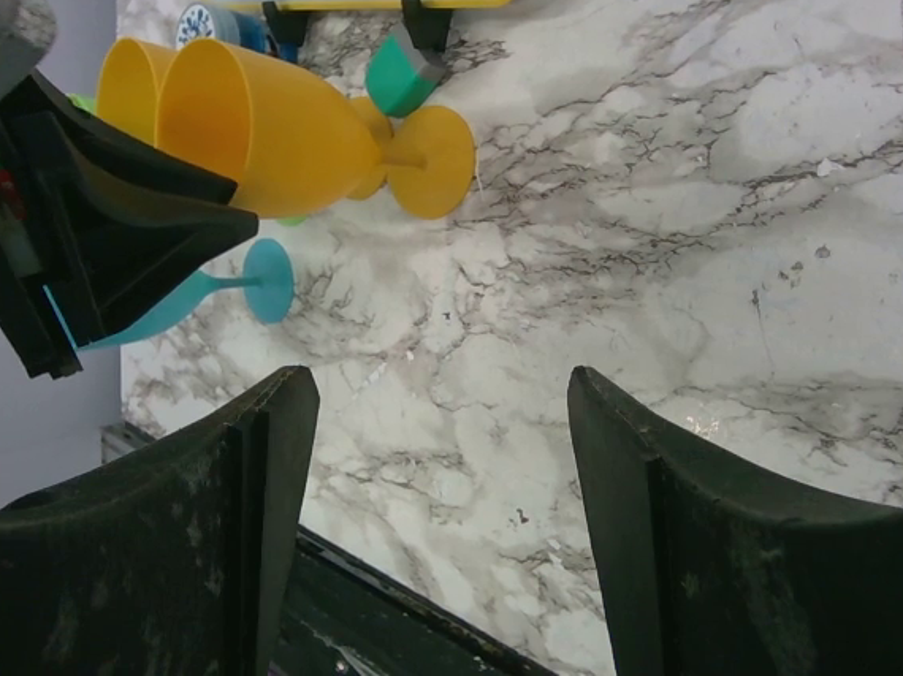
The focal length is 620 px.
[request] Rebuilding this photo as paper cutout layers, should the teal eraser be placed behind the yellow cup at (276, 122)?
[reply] Yes.
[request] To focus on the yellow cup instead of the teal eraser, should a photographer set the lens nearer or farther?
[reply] Nearer.
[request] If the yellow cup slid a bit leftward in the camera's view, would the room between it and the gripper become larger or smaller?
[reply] Larger.
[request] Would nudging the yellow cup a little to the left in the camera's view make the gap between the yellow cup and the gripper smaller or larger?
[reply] Larger.
